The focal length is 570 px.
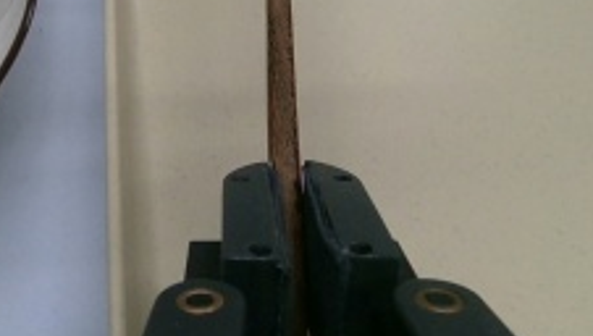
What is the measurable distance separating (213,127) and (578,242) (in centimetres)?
9.5

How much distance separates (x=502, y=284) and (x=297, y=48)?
0.284ft

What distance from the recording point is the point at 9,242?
12.2 cm

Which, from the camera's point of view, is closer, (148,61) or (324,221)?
(324,221)

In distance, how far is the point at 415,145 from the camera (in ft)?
0.516

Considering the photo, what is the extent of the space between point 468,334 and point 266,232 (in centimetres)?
3.0

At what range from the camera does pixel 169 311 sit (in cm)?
6.7

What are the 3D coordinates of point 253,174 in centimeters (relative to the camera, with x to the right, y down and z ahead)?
(-0.8, 0.1, 9.9)

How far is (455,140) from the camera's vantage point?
161 mm

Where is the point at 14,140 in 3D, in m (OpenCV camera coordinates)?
(-0.072, -0.007, 0.138)

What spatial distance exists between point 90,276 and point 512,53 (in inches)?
5.66

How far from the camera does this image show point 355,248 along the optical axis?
0.079 meters

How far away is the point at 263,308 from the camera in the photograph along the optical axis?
0.076 meters

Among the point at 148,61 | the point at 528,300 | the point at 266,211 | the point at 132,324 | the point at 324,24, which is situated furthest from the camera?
the point at 324,24

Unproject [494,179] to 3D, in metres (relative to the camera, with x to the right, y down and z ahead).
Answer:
(0.051, 0.003, 0.155)

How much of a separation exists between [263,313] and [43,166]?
8.5 cm

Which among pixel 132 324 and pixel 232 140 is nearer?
pixel 132 324

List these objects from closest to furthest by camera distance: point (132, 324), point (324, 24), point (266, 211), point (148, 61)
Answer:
point (266, 211), point (132, 324), point (148, 61), point (324, 24)

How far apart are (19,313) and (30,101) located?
0.201 feet

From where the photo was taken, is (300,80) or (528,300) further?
(300,80)

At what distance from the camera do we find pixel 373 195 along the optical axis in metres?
0.145

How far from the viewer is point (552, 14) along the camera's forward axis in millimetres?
203

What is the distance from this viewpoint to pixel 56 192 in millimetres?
132
